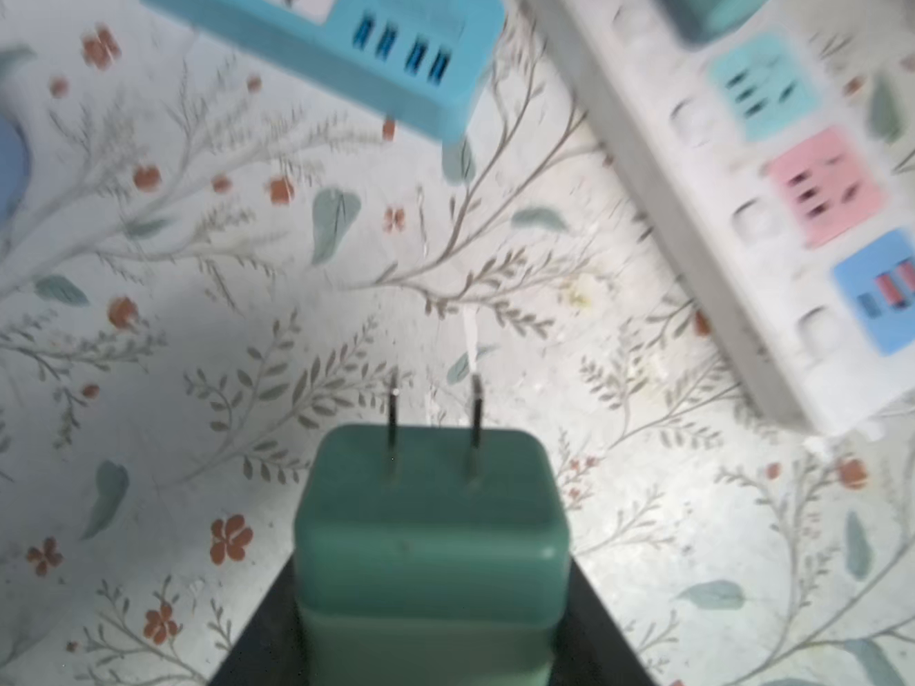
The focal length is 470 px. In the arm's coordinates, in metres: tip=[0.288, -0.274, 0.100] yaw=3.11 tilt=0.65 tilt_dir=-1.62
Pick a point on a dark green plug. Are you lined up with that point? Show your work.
Dark green plug: pixel (429, 523)
Spot straight below the gripper: (422, 561)
Gap right in the image ≈ 0.001 m
Gap up in the image ≈ 0.014 m
Image right, in the arm's axes = (cos(yaw), sin(yaw)) = (cos(3.11), sin(3.11)) = (-1.000, 0.032)
Image up, in the arm's axes = (-sin(yaw), cos(yaw)) = (-0.032, -1.000)
Move = gap right × image right + gap up × image up = 0.001 × (-1.000, 0.032) + 0.014 × (-0.032, -1.000) = (-0.001, -0.014) m
New position = tip + move = (0.288, -0.274) + (-0.001, -0.014) = (0.287, -0.288) m
Length of the move = √((-0.001)² + (-0.014)²) = 0.014 m
Lined up (within 0.02 m)? 0.014 < 0.02, so yes
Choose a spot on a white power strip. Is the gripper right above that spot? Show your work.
White power strip: pixel (659, 128)
Spot straight below the gripper: (422, 561)
Gap right in the image ≈ 0.090 m
Gap up in the image ≈ 0.121 m
Image right, in the arm's axes = (cos(yaw), sin(yaw)) = (cos(3.11), sin(3.11)) = (-1.000, 0.032)
Image up, in the arm's axes = (-sin(yaw), cos(yaw)) = (-0.032, -1.000)
Move = gap right × image right + gap up × image up = 0.090 × (-1.000, 0.032) + 0.121 × (-0.032, -1.000) = (-0.094, -0.118) m
New position = tip + move = (0.288, -0.274) + (-0.094, -0.118) = (0.194, -0.392) m
Length of the move = √((-0.094)² + (-0.118)²) = 0.151 m
Lined up (within 0.02 m)? 0.151 ≥ 0.02, so no
